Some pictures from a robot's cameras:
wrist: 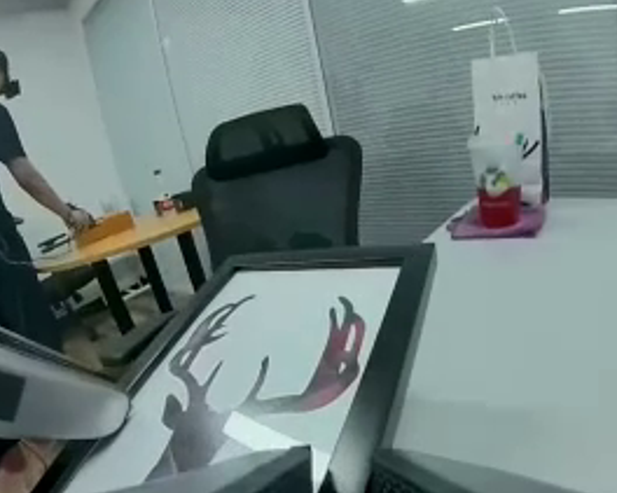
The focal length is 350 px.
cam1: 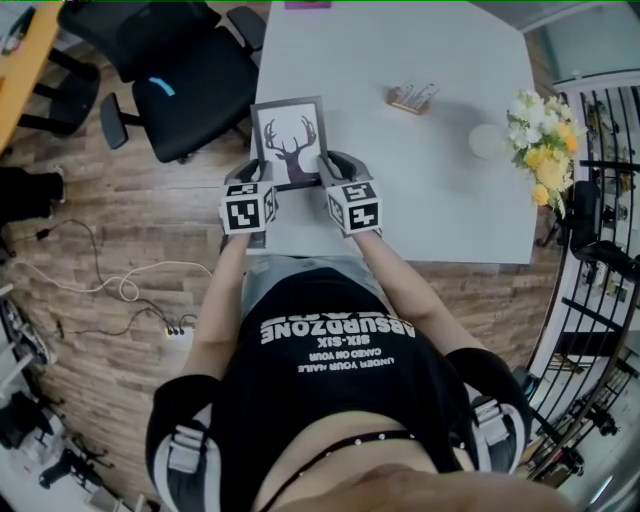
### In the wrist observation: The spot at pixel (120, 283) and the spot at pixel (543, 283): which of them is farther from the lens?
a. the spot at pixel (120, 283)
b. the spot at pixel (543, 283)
a

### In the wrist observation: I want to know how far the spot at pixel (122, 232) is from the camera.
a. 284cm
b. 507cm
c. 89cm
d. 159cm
d

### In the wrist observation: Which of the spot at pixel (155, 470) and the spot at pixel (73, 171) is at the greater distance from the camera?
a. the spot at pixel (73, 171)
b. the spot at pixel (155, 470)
a

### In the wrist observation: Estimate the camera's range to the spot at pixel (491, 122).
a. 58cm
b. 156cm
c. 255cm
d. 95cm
a

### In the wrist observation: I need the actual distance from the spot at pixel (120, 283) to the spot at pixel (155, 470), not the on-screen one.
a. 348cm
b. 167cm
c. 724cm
a

